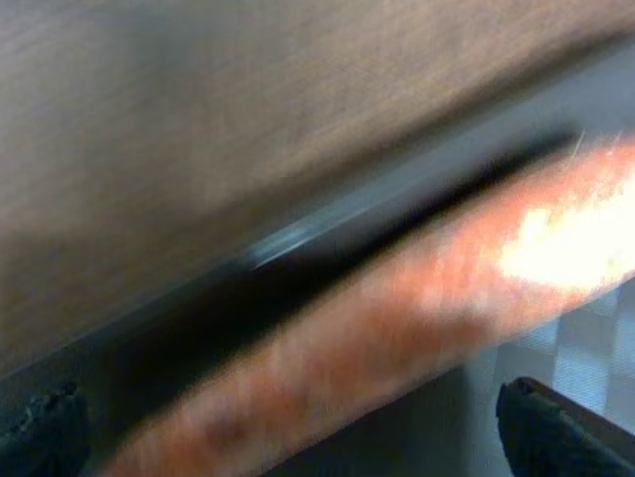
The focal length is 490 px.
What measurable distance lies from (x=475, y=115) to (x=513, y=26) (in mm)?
33

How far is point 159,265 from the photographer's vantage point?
0.392 feet

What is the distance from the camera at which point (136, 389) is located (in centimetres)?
11.2

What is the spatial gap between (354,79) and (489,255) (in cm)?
6.6

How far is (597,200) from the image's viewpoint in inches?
3.80

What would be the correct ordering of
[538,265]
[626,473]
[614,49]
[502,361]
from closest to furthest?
1. [626,473]
2. [538,265]
3. [502,361]
4. [614,49]

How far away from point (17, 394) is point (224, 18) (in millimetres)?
112

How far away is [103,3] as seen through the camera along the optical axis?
0.139 m

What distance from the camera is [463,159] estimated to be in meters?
0.126

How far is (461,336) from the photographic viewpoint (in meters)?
0.095

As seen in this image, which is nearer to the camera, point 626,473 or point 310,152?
point 626,473

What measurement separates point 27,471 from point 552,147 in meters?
0.134

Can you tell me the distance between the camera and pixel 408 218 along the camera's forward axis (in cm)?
12.3

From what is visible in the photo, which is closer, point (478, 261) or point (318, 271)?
point (478, 261)

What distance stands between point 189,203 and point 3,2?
8.6cm

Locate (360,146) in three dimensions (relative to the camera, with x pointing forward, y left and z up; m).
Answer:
(0.130, -0.011, 0.024)

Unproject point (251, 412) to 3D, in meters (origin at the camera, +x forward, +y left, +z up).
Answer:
(0.093, 0.013, -0.033)

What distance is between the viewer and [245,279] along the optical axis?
0.386 ft

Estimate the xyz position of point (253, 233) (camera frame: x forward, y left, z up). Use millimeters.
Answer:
(122, 16, 1)

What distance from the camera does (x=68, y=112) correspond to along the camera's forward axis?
0.130 meters

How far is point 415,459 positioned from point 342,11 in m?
0.119

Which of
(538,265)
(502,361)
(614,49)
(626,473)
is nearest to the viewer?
(626,473)

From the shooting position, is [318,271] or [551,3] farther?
[551,3]
